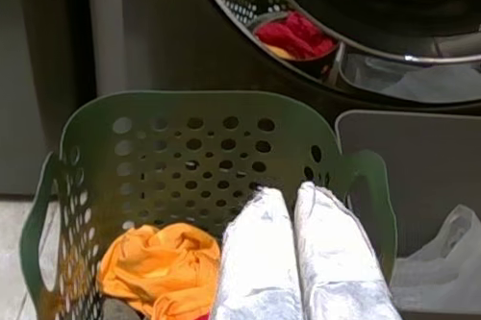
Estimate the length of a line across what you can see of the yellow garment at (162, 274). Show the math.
Physical size ≈ 11.9 cm
Edges: (134, 308), (200, 230)
Apparent size = √((200 - 134)² + (308 - 230)²) = 102 px
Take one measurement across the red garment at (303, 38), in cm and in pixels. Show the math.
Physical size ≈ 7.2 cm
Edges: (268, 22), (329, 51)
Apparent size = √((329 - 268)² + (51 - 22)²) = 68 px
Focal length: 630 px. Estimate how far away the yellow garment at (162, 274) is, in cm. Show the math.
Depth = focal length × physical size / apparent size = 630 × 11.9 / 102 = 73.5 cm
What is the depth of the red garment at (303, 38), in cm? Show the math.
Depth = focal length × physical size / apparent size = 630 × 7.2 / 68 = 66.7 cm
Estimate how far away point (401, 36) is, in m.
0.633
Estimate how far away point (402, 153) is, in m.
0.710
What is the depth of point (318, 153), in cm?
66.2
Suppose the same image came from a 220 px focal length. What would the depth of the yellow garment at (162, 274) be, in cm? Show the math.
Depth = focal length × physical size / apparent size = 220 × 11.9 / 102 = 25.7 cm
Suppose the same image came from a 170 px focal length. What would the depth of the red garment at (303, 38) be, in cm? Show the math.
Depth = focal length × physical size / apparent size = 170 × 7.2 / 68 = 18.0 cm
